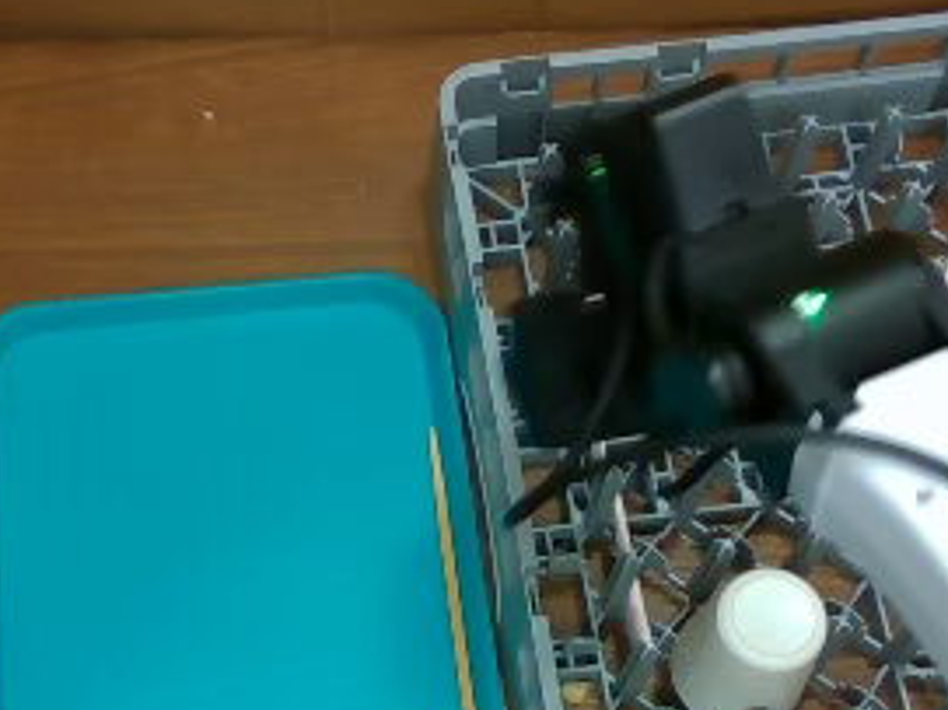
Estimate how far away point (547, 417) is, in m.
0.691
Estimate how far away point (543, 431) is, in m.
0.691
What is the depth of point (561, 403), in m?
0.693
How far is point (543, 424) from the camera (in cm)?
69.1
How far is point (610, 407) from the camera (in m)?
0.685
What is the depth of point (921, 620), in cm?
51.0
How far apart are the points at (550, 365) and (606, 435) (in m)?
0.040
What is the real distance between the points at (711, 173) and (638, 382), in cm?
10.7
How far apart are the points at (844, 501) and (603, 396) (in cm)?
18.2
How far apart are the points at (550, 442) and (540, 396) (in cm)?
2.0
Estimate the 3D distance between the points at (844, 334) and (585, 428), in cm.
18.9
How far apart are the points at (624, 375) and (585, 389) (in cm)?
4.3
